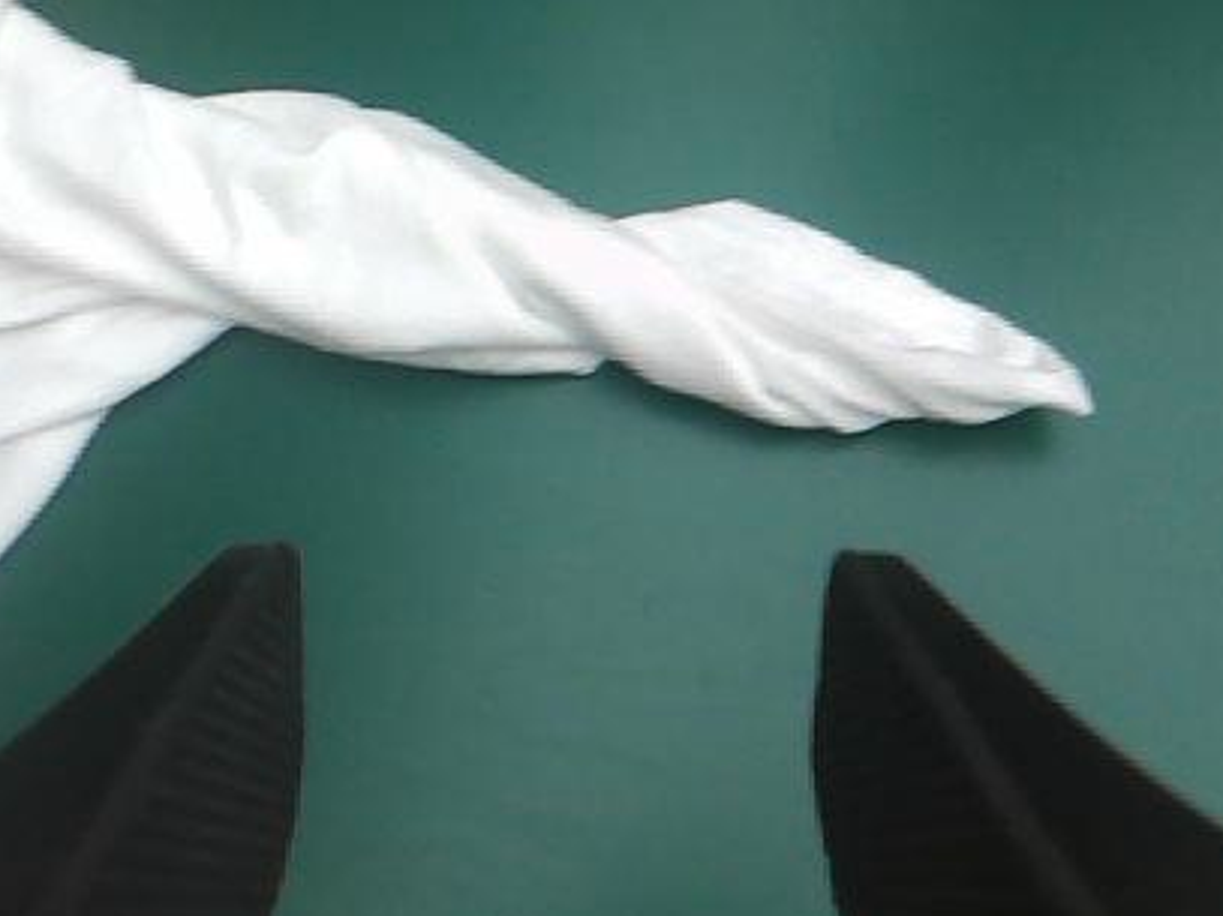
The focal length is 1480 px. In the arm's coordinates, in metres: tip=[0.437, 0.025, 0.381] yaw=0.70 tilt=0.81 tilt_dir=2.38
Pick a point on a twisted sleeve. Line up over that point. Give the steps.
Twisted sleeve: pixel (788, 319)
Spot straight below the gripper: (666, 872)
Gap right in the image: about 0.039 m
Gap up in the image: about 0.145 m
Image right, in the arm's axes = (cos(yaw), sin(yaw)) = (cos(0.70), sin(0.70)) = (0.765, 0.644)
Image up, in the arm's axes = (-sin(yaw), cos(yaw)) = (-0.644, 0.765)
Move = gap right * image right + gap up * image up = 0.039 * (0.765, 0.644) + 0.145 * (-0.644, 0.765) = (-0.064, 0.136) m
Target = tip + move = (0.437, 0.025) + (-0.064, 0.136) = (0.373, 0.161) m
Length of the move = sqrt((-0.064)^2 + 0.136^2) = 0.150 m
Already lined up (within 0.02 m)? 0.150 >= 0.02, so no
